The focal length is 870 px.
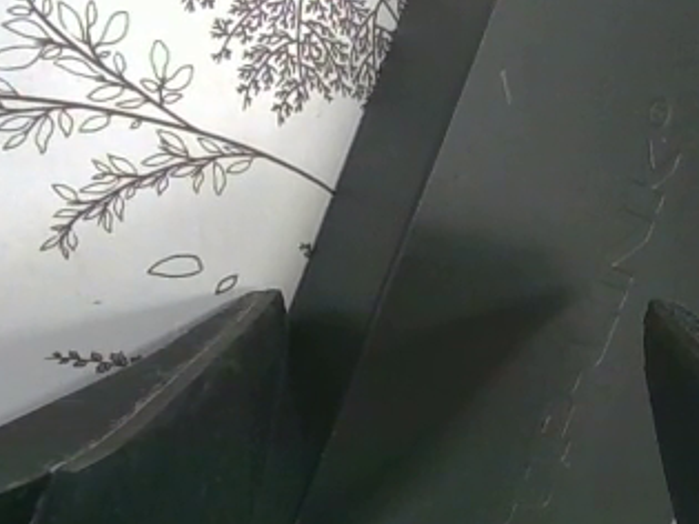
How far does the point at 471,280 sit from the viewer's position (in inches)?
5.67

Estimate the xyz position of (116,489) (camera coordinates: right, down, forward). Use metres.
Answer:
(-0.021, 0.021, 0.086)

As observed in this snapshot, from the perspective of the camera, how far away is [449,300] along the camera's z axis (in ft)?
0.47

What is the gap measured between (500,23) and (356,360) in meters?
0.06

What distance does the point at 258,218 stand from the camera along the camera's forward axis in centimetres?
15.1

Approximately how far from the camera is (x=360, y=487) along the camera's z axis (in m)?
0.14

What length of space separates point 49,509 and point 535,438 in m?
0.11

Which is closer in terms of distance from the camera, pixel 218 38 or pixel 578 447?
pixel 218 38

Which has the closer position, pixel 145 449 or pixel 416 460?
pixel 145 449

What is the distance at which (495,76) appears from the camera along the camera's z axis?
13.5 centimetres

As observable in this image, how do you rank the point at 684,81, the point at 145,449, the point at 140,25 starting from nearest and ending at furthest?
1. the point at 145,449
2. the point at 140,25
3. the point at 684,81

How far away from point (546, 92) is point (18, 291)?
87 millimetres

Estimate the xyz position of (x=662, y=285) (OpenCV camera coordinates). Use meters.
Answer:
(0.063, 0.005, 0.169)

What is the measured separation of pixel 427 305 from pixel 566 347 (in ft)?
0.12

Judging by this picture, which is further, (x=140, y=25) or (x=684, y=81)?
(x=684, y=81)

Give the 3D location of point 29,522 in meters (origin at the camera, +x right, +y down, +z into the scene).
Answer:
(-0.024, 0.020, 0.071)

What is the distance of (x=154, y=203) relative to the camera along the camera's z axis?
0.464 feet

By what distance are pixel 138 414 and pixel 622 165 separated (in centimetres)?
9.8

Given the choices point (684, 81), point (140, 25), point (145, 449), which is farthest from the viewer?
point (684, 81)

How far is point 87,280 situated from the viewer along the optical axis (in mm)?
140

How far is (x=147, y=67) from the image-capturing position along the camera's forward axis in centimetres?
13.5

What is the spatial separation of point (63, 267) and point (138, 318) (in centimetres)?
1.5

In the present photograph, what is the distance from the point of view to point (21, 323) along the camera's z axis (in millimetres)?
137
